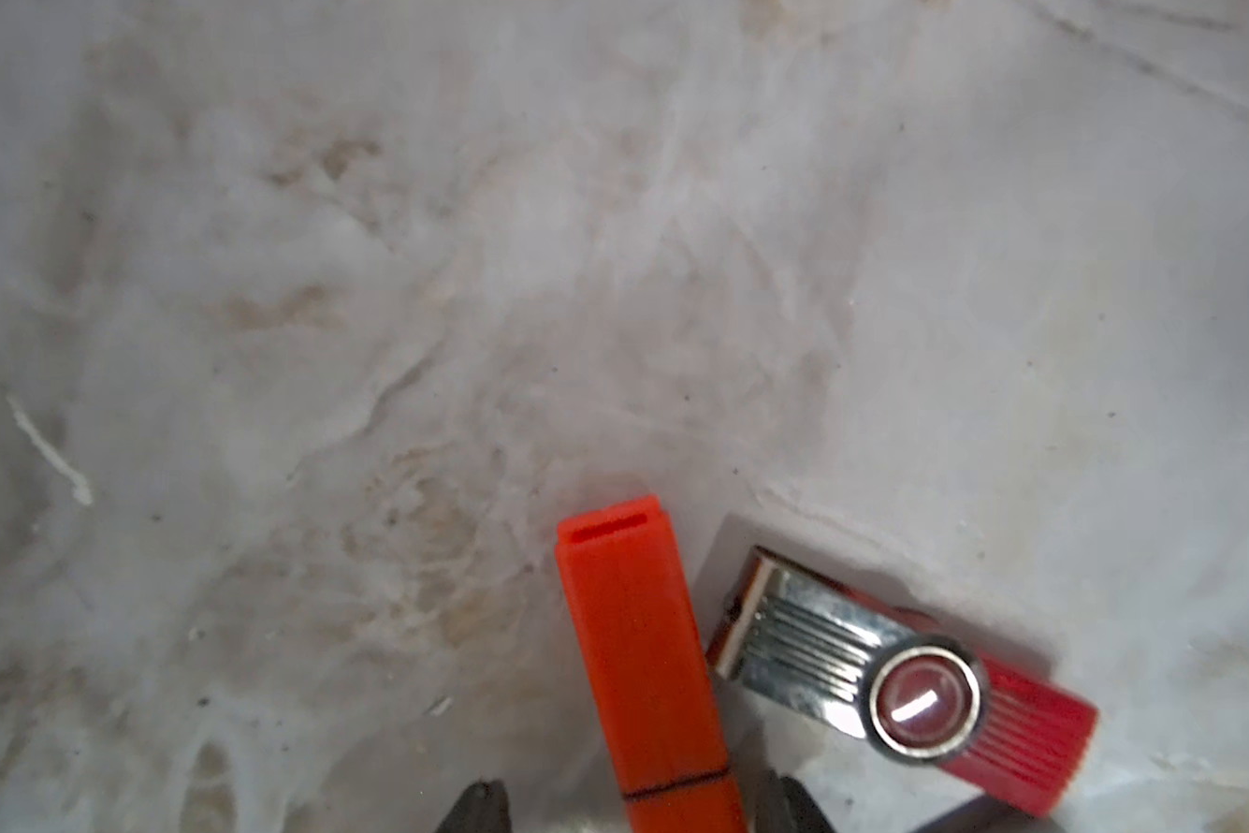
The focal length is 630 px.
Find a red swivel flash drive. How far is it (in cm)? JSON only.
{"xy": [897, 688], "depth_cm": 8.7}
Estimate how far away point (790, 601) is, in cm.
8.5
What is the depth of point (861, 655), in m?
0.086
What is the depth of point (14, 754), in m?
0.096
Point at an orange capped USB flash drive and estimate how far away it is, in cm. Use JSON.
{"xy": [649, 697], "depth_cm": 8.7}
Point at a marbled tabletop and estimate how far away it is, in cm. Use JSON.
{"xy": [333, 260], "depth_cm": 8.7}
